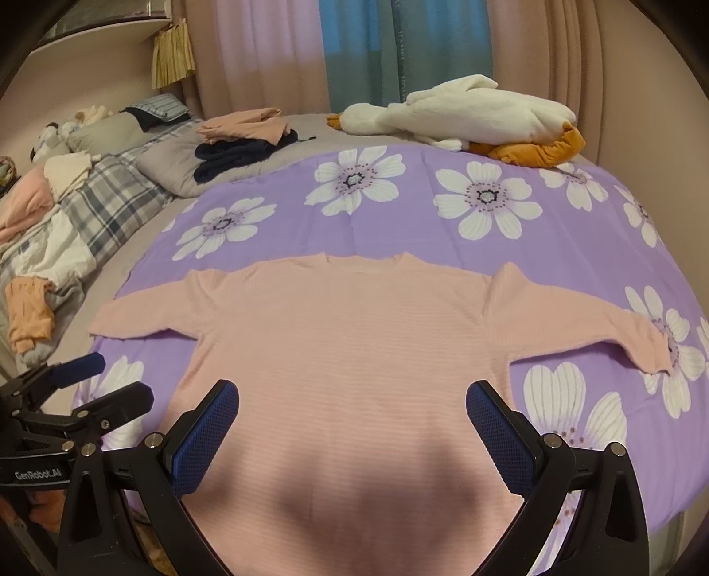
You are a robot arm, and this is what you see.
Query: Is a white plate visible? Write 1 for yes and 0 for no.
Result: 0
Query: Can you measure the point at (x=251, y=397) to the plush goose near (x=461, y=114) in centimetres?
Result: 73.1 cm
